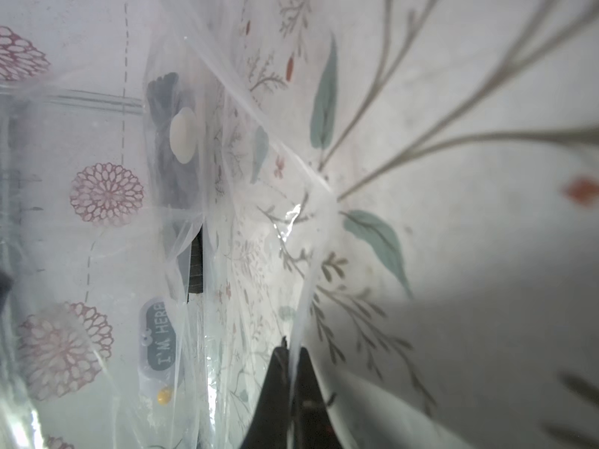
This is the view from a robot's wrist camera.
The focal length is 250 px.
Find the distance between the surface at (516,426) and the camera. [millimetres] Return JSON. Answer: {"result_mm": 46}
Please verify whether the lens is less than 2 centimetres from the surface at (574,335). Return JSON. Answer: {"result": false}
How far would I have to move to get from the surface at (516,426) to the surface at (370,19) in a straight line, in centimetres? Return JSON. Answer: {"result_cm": 9}
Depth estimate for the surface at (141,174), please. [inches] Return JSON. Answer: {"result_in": 28}
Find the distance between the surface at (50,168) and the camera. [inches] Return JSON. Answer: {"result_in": 24}
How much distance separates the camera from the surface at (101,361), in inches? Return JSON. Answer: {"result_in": 24}
